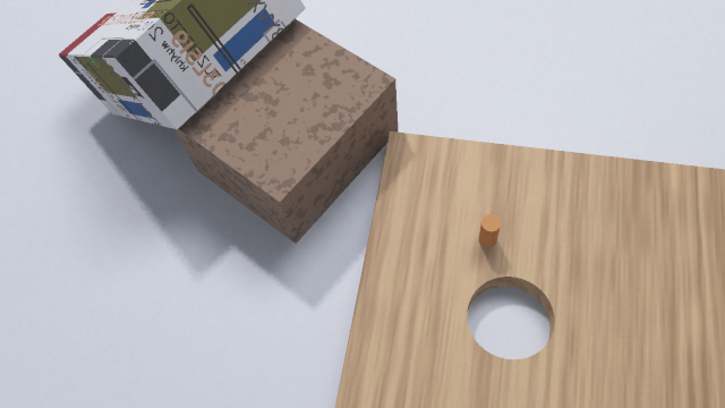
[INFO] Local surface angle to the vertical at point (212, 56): 35°
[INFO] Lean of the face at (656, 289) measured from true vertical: 90°
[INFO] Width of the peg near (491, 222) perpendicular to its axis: 0.7 centimetres
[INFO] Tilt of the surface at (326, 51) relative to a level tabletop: 0°
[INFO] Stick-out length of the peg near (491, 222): 1.4 centimetres
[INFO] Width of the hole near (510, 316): 2.9 centimetres
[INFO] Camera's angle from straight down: 28°
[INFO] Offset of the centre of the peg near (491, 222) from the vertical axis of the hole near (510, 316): 2.9 centimetres
